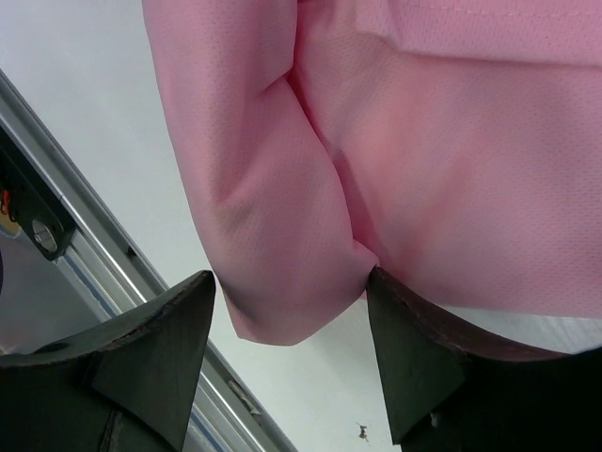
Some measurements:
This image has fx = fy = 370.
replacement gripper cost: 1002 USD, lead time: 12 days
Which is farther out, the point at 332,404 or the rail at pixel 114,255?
the rail at pixel 114,255
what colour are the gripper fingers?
The gripper fingers are black.
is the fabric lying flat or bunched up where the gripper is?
It's bunched up into a raised fold between the gripper fingers.
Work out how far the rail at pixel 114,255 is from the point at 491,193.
roughly 0.269 m
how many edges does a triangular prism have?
Nine edges
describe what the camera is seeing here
Two gripper fingers are at a fold of soft cloth on a white surface, with a metal rail running diagonally along the left side.
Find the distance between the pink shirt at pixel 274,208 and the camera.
roughly 0.126 m
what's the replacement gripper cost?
The replacement gripper costs 1002 USD.
